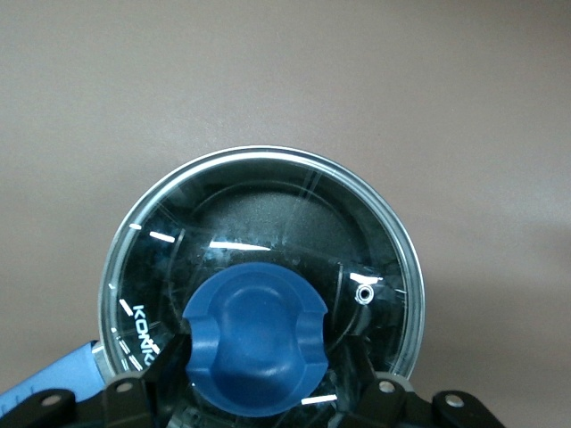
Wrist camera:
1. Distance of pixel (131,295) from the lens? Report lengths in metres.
0.184 m
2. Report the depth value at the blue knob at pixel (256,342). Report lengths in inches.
5.4 in
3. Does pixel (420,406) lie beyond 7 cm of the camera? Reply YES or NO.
YES
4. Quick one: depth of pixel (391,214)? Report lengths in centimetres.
18.7 cm
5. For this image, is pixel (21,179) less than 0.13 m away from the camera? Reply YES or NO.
NO
